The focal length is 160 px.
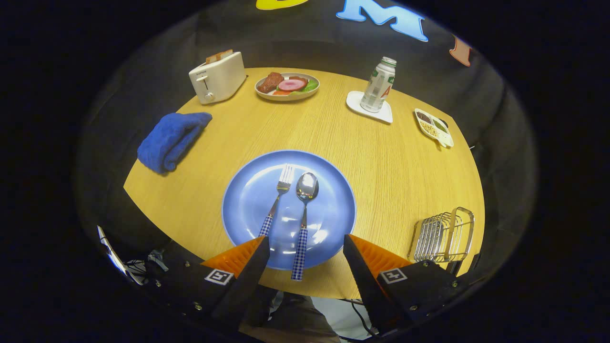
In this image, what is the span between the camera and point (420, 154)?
321mm

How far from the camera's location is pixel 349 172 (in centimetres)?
28.8

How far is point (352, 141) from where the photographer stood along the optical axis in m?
0.326

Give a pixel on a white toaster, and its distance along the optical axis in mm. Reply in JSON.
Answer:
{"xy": [217, 77], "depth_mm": 296}

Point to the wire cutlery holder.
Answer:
(443,234)

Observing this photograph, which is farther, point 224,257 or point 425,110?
point 425,110

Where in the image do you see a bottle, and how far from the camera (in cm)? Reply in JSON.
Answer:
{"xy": [378, 85], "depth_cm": 29.5}

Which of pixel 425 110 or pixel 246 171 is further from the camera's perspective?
pixel 425 110

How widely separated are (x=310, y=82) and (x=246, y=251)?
536 mm

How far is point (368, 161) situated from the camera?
0.993ft

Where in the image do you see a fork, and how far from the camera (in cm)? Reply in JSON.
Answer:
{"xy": [278, 196], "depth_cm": 24.9}

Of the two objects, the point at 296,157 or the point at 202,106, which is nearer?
the point at 296,157

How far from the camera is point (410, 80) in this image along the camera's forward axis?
42.6cm

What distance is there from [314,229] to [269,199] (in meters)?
0.089

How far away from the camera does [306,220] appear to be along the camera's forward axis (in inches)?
8.93

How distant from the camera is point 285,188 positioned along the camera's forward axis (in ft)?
0.840

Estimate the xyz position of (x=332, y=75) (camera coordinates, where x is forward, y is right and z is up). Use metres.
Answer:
(0.535, 0.104, 0.511)

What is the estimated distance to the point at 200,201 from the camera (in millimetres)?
243

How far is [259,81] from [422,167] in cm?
57.0

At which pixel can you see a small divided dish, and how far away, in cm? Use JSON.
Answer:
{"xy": [433, 127], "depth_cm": 36.5}

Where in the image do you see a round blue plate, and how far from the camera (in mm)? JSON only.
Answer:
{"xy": [248, 199], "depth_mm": 241}

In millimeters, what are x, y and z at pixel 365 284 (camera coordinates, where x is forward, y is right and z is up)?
(77, 39, -84)

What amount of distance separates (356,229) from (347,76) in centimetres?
68.5
